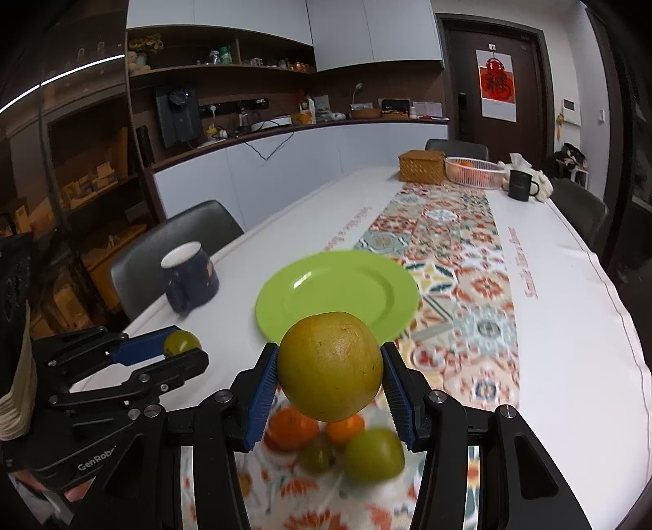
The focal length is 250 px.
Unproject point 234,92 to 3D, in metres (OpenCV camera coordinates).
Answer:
(-0.667, -1.326, 1.308)

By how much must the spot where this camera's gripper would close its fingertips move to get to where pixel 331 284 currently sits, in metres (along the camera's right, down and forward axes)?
(0.001, -0.031, 0.247)

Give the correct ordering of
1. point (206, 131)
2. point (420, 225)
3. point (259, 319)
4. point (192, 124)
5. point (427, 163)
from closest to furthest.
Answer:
point (259, 319) → point (420, 225) → point (427, 163) → point (192, 124) → point (206, 131)

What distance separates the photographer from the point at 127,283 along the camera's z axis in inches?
15.51

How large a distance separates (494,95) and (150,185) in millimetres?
2524

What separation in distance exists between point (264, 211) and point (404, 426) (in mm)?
1378

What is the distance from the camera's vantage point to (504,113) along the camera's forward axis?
1.403 metres

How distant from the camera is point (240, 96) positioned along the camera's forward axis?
1.361 m

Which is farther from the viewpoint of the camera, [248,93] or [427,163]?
[248,93]

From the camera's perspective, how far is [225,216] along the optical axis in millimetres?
611

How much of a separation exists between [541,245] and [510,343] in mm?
337

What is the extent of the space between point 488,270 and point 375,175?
0.722 metres

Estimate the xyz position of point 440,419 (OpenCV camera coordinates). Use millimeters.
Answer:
(34, 43, 63)

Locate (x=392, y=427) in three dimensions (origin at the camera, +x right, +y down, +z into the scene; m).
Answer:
(0.057, 0.133, 0.196)

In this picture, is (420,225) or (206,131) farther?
(206,131)

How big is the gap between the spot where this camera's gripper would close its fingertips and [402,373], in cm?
4.9

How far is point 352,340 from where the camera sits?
3.92 inches

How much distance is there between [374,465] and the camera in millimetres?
138

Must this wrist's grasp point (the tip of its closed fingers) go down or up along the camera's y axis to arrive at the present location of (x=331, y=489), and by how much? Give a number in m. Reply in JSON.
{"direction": "down", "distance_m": 0.135}

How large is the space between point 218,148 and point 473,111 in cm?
205.1

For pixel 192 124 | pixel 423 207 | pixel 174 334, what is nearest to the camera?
pixel 174 334

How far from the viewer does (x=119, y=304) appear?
791mm

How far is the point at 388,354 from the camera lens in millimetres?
105

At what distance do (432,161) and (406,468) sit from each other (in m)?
0.871

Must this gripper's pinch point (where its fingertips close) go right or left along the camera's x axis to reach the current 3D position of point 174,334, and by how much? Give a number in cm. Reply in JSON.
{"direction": "left", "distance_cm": 11.6}

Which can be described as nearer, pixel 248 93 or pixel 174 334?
pixel 174 334

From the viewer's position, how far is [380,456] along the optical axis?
14.1 cm
